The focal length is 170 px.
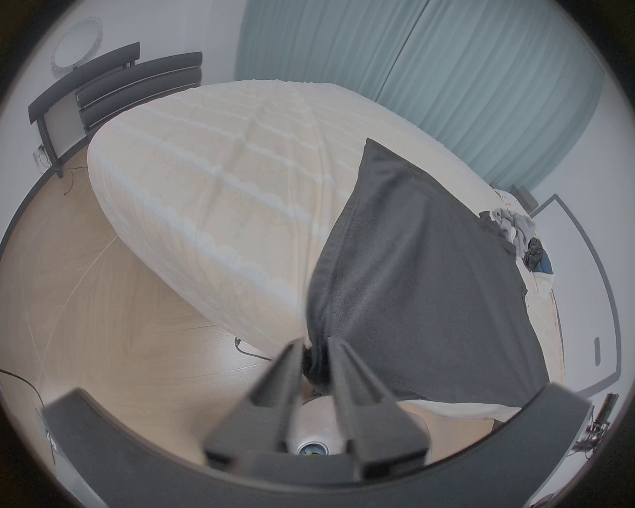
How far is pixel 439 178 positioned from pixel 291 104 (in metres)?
0.439

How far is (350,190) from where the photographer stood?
21.8 cm

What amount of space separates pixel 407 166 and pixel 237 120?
0.346 m

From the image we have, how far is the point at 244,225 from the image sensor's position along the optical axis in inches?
5.91

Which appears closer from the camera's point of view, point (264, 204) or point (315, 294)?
point (315, 294)

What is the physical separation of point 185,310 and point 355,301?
1.795ft

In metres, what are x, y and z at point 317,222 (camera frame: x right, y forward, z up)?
(0.001, 0.174, 0.032)

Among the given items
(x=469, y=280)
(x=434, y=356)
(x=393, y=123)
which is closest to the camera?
(x=434, y=356)

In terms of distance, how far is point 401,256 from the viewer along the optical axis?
0.583ft

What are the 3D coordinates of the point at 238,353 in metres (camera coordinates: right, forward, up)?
(-0.223, 0.425, -0.286)

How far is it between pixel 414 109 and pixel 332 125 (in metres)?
1.356

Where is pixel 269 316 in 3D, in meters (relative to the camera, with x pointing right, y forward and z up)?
(-0.040, 0.139, -0.053)

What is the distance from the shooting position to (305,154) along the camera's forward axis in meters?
0.232

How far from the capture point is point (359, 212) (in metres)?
0.195

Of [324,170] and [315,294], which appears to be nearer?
[315,294]

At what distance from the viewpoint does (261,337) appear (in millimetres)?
166

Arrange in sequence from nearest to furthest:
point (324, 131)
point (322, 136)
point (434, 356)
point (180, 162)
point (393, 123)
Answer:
1. point (434, 356)
2. point (180, 162)
3. point (322, 136)
4. point (324, 131)
5. point (393, 123)

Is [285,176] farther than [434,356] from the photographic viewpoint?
Yes

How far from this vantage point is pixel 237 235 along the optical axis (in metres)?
0.144

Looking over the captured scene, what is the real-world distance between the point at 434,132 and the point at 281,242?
170.4 cm

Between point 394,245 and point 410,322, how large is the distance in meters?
0.086

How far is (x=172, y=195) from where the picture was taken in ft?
0.463

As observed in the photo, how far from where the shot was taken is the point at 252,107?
0.285 metres
